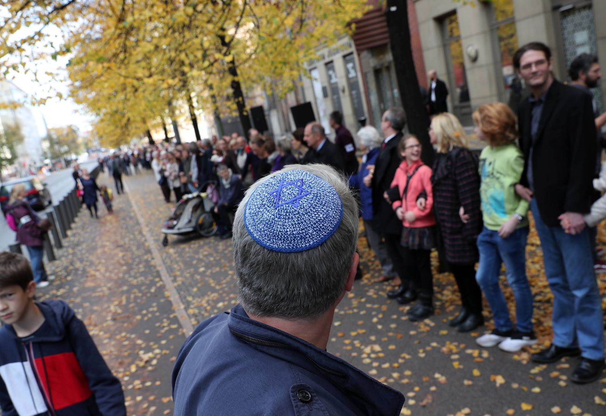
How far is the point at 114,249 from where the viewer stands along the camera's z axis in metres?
14.5

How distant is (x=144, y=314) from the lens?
853 centimetres

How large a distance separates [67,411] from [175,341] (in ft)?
13.7

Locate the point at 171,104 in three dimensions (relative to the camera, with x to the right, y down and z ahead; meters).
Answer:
(-5.15, -4.05, 20.59)

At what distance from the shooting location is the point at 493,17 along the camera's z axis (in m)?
16.0

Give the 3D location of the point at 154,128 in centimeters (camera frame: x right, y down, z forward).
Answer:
(-972, -525, 3441)

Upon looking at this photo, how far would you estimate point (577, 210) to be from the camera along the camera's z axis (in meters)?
3.72

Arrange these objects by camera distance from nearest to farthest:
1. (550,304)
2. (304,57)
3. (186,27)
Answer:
(550,304) < (186,27) < (304,57)

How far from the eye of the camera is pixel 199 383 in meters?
1.30

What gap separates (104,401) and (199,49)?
34.2ft

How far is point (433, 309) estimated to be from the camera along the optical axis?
594cm

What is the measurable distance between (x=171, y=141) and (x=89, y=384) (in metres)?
44.4

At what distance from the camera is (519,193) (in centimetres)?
430

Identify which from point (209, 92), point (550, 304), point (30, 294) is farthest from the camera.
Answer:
point (209, 92)

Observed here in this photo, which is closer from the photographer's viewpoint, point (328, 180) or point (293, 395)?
point (293, 395)

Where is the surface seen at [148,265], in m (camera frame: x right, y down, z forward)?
(-3.51, 1.31, 11.93)

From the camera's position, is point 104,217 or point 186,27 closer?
point 186,27

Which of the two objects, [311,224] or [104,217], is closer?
[311,224]

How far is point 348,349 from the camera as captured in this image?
5.65 meters

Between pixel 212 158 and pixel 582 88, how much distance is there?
10.1m

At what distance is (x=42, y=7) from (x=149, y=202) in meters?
16.9

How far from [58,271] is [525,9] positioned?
1396cm

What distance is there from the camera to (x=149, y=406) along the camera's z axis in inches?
219
